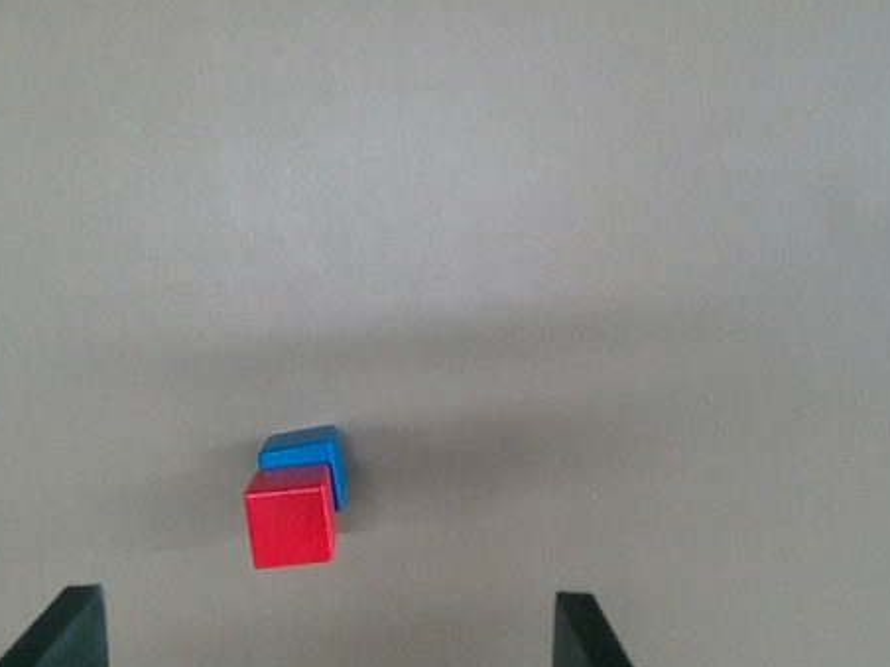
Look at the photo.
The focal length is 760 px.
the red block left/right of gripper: Left
